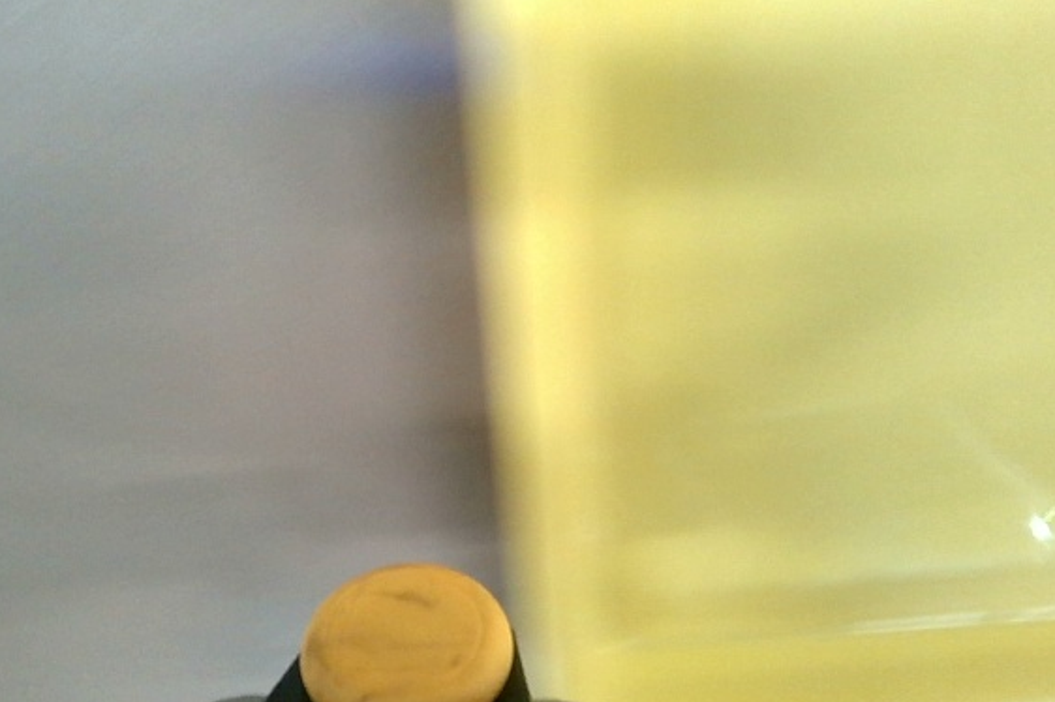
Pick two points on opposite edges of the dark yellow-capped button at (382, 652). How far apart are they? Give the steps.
Physical size ≈ 3.5 cm
Opposite edges: (301, 652), (513, 652)
Size in the image = 513 - 301 = 212 px
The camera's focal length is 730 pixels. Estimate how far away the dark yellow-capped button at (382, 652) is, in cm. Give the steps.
Distance = focal length * physical size / size in the image = 730 * 3.5 / 212 = 12.1 cm
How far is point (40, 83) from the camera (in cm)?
16.3
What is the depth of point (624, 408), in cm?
20.6
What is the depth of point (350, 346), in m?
0.194
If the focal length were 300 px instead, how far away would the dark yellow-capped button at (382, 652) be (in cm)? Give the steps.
Distance = focal length * physical size / size in the image = 300 * 3.5 / 212 = 5.0 cm
